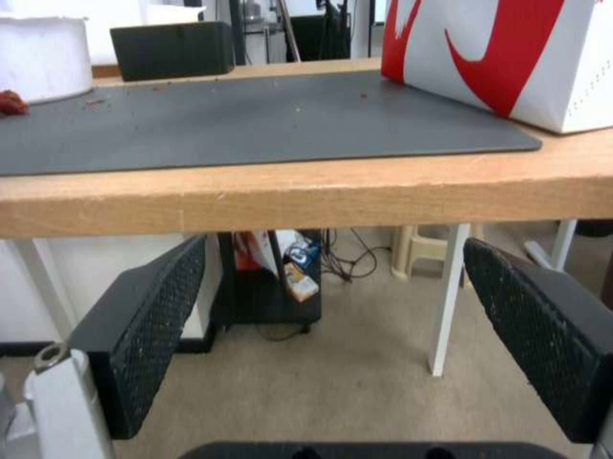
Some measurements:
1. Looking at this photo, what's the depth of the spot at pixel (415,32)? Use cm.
35.6 cm
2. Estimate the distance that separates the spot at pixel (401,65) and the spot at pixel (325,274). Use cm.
111.0 cm
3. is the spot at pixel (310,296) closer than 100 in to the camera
Yes
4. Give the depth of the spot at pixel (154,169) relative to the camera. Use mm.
223 mm
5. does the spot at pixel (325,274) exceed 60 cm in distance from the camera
Yes
